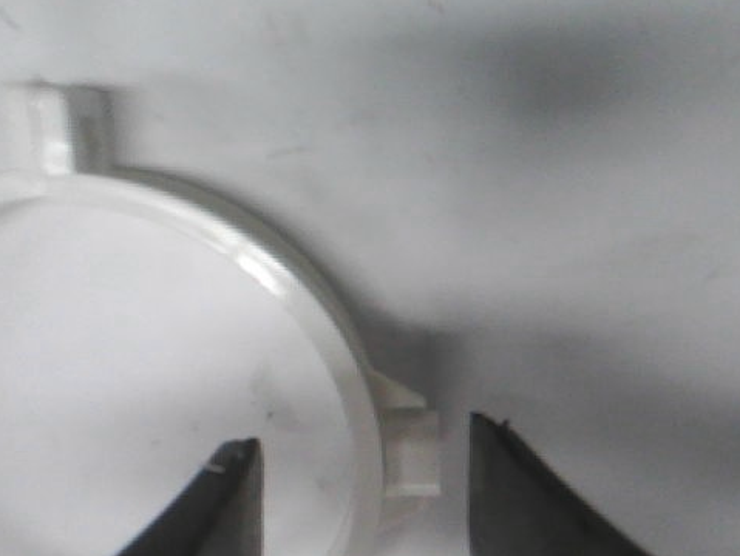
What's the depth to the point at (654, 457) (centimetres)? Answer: 17.3
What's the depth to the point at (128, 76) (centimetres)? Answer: 15.9
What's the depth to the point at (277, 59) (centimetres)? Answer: 15.8
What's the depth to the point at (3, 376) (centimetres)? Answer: 17.1
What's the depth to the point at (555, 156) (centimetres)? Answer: 16.1
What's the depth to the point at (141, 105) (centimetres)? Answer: 16.0
